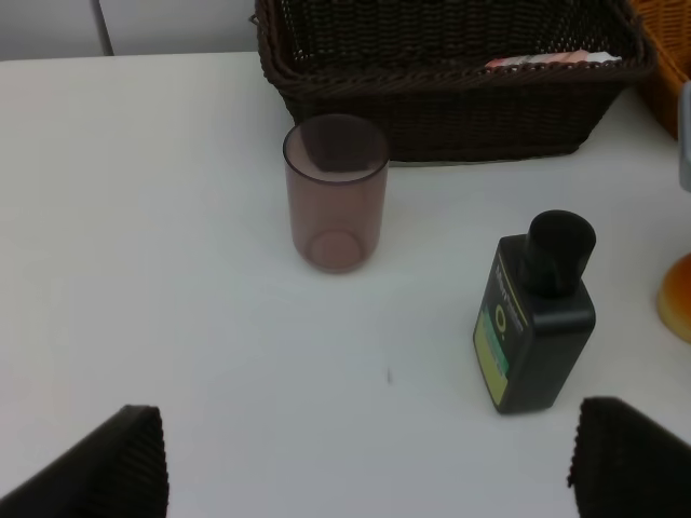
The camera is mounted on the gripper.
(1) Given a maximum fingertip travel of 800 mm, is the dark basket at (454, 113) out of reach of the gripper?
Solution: no
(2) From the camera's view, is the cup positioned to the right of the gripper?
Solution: no
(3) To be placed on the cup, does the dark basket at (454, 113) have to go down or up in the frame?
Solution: down
